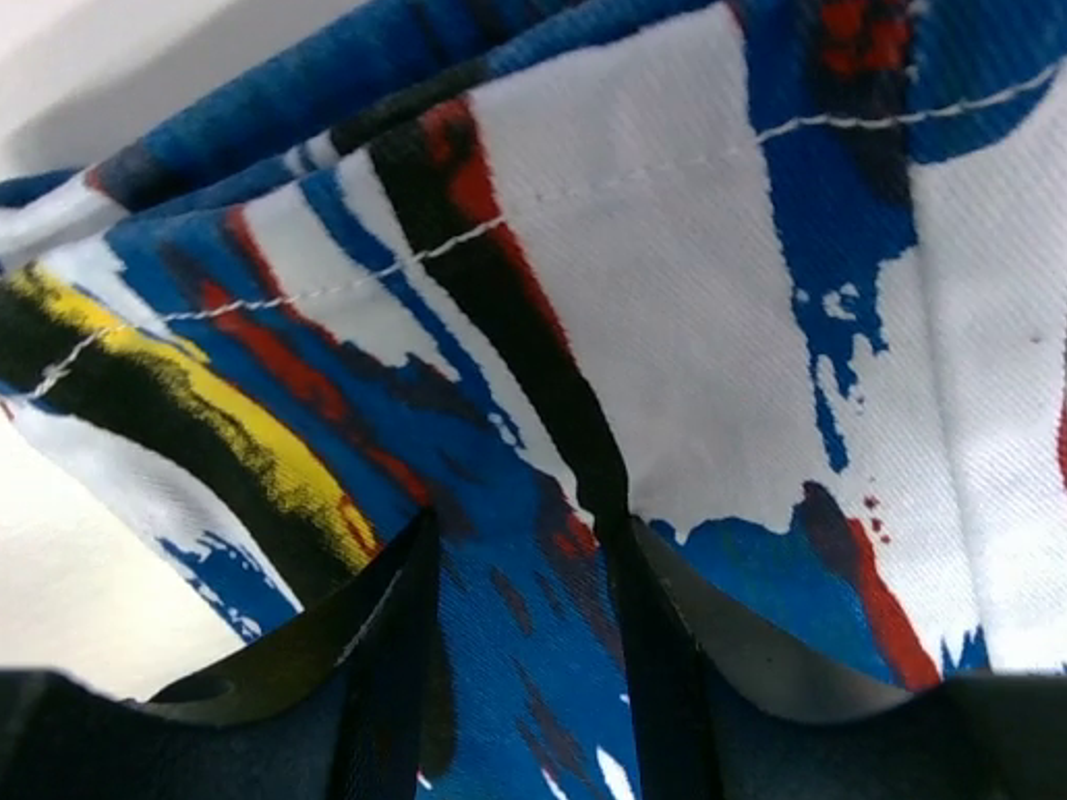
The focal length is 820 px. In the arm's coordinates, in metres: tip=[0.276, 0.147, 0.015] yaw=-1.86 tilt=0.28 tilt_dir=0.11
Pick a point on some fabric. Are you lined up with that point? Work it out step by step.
Fabric: at (699, 253)
Going straight down, the gripper lands at: (524, 539)
Error right in the image: about 0.025 m
Error up in the image: about 0.056 m
Image right, in the arm's axes = (cos(yaw), sin(yaw)) = (cos(-1.86), sin(-1.86)) = (-0.285, -0.958)
Image up, in the arm's axes = (-sin(yaw), cos(yaw)) = (0.958, -0.285)
Move = error right * image right + error up * image up = 0.025 * (-0.285, -0.958) + 0.056 * (0.958, -0.285) = (0.047, -0.040) m
Goal = tip + move = (0.276, 0.147) + (0.047, -0.040) = (0.323, 0.107) m
Distance to move = sqrt(0.047^2 + (-0.040)^2) = 0.062 m
Lined up (within 0.02 m)? 0.062 >= 0.02, so no
